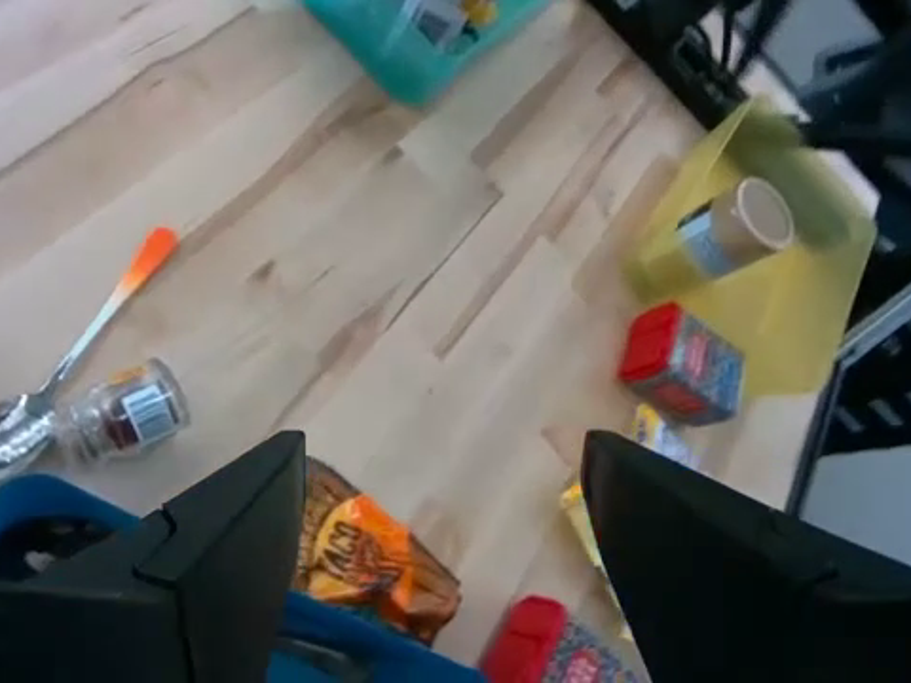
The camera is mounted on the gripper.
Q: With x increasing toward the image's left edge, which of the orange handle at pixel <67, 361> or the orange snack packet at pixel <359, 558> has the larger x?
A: the orange handle
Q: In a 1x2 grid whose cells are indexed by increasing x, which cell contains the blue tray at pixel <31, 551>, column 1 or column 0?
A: column 0
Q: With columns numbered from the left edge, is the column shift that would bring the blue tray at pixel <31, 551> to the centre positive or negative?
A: positive
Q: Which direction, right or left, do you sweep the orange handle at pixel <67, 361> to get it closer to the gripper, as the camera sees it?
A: right
